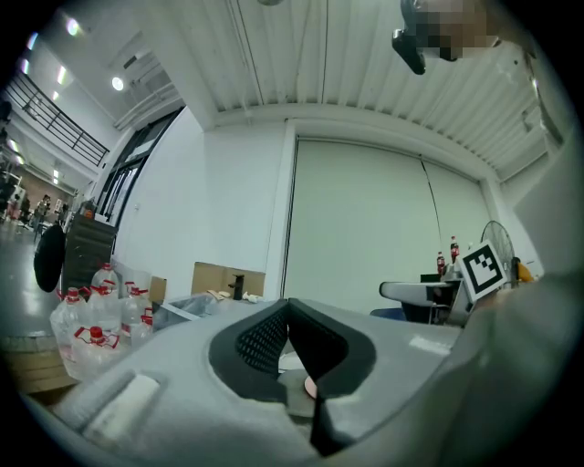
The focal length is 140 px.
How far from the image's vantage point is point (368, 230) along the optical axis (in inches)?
46.85

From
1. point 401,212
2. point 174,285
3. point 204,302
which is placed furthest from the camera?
point 401,212

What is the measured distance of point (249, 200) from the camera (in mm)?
1124

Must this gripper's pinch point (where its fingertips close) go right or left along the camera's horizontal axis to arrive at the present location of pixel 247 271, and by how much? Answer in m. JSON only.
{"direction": "left", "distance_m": 0.314}

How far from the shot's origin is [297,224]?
124.7 cm

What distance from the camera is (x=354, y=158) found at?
139.8 cm

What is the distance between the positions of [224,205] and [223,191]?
0.499 ft

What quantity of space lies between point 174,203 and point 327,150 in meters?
1.79

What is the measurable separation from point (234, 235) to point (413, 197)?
191.2 cm

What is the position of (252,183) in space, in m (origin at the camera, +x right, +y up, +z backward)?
(-0.343, 0.434, -1.169)

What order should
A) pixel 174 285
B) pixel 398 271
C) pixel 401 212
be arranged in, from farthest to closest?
pixel 401 212 → pixel 398 271 → pixel 174 285

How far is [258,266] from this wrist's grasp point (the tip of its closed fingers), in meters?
0.92

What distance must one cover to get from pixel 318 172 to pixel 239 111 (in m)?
1.31

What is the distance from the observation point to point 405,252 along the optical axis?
111.3 centimetres

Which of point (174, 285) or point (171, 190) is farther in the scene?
point (171, 190)

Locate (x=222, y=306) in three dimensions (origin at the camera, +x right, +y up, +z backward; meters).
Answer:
(-0.438, -0.473, -0.768)

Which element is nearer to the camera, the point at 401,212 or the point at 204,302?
the point at 204,302

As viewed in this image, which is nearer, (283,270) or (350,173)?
(283,270)

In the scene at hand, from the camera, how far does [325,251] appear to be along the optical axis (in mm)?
1173

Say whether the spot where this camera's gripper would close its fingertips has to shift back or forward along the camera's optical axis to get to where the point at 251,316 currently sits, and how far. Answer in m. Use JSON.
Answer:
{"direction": "back", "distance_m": 0.036}

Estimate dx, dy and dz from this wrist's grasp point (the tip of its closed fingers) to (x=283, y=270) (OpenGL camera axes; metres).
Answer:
(-0.071, -0.274, -1.041)

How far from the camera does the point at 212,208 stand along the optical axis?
3.718ft

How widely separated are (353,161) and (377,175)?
30.8 cm

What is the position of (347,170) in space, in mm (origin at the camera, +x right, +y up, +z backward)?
(612, 676, -1360)

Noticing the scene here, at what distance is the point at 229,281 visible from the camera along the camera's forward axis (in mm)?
926

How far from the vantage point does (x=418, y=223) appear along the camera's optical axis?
1169 mm

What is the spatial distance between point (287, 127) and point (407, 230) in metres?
1.69
